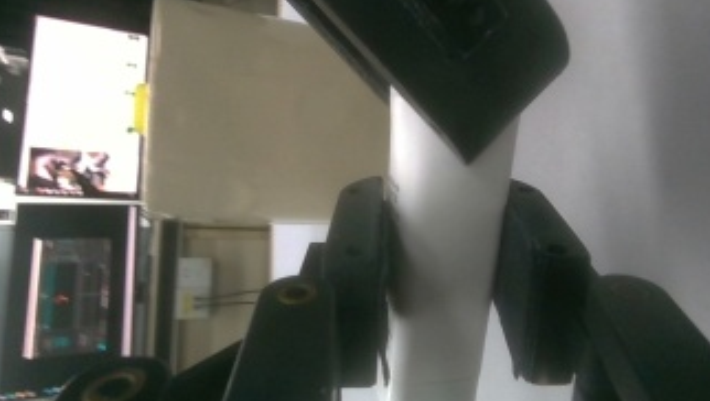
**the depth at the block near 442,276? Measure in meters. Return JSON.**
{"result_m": 0.09}

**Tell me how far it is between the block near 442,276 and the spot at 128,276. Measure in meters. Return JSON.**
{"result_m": 1.80}

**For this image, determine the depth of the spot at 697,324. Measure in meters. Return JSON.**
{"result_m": 0.10}

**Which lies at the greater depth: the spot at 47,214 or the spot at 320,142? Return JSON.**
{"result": "spot at 47,214"}

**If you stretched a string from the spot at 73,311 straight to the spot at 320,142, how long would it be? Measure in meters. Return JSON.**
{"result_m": 1.72}

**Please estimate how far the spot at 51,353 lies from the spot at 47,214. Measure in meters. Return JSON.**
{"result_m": 0.44}

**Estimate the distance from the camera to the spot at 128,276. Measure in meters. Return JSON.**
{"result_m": 1.69}

